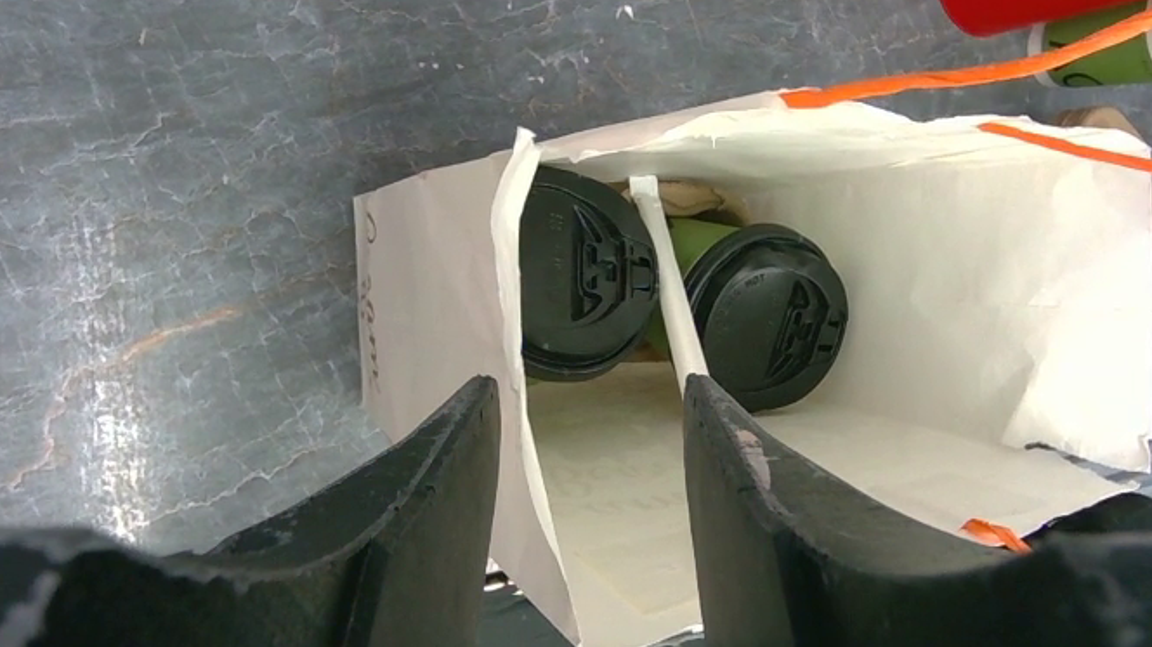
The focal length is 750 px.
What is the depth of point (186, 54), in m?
0.35
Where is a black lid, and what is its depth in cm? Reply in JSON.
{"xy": [589, 266], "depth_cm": 30.2}
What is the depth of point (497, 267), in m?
0.16
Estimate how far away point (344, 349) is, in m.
0.40
